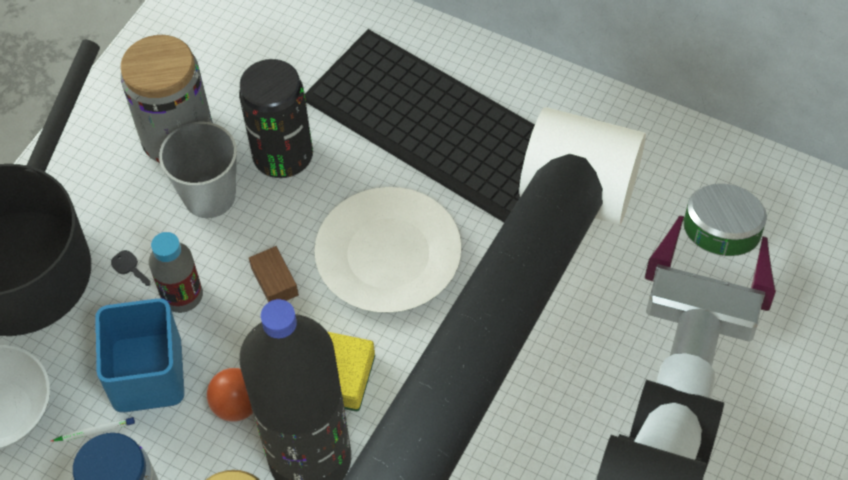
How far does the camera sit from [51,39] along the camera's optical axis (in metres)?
2.76

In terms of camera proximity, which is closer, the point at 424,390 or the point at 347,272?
the point at 424,390

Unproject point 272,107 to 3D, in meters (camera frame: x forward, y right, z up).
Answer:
(1.616, -0.166, 0.146)

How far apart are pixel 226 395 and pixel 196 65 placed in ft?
1.27

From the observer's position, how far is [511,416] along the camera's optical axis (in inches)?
61.70

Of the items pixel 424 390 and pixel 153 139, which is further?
pixel 153 139

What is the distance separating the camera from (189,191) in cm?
164.4

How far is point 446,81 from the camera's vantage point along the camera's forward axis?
5.852ft

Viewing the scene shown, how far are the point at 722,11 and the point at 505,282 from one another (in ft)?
1.97

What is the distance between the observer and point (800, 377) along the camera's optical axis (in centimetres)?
158.3

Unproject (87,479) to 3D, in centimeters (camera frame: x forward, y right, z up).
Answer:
(141.7, -32.4, -23.1)

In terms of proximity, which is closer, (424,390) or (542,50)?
(424,390)

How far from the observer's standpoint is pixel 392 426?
1.05 metres

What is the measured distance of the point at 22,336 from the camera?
1.63m

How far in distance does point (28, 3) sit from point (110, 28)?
177 mm

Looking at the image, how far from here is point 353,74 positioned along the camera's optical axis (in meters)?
1.79

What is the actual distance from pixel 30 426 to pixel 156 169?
352 mm
